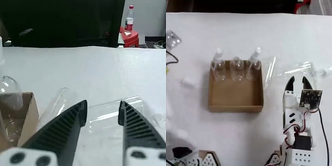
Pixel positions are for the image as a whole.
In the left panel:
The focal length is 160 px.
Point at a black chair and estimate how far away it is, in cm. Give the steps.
Position in the image: (58, 16)
Edges: (1, 21), (121, 21)
Size in pixels = 121 - 1 = 120 px
Actual size ≈ 41.6 cm
Distance from the camera = focal length * actual size / size in pixels = 160 * 41.6 / 120 = 55.5 cm
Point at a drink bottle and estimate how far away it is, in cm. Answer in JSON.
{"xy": [129, 19], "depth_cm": 116.9}
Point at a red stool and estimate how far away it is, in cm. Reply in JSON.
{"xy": [132, 33], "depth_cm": 127.2}
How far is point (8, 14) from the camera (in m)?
0.538
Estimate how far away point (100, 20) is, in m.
0.545
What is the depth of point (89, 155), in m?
0.213
